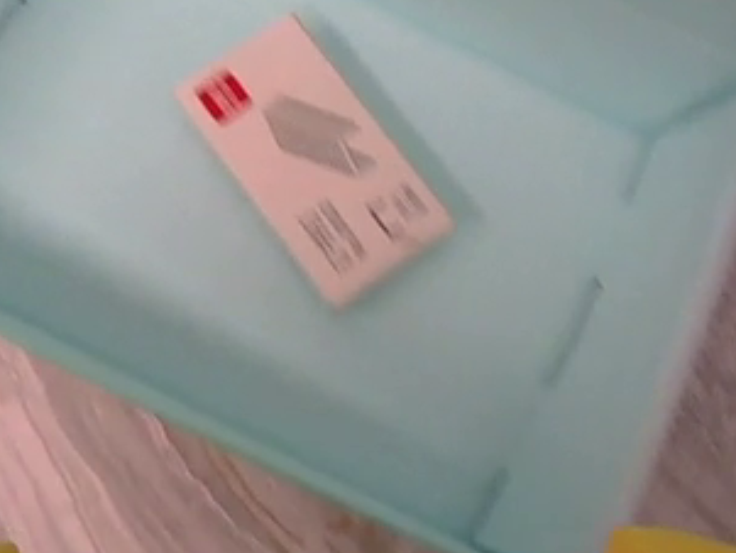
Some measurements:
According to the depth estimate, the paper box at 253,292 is 0.20m from the camera.
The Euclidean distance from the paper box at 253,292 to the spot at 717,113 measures 0.10m.
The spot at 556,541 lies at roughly 0.17m from the camera.
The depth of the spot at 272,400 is 0.20m.
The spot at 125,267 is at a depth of 0.20m.
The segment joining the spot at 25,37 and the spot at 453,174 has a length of 0.10m.
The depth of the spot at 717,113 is 0.19m.
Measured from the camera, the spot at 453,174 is 0.21m away.
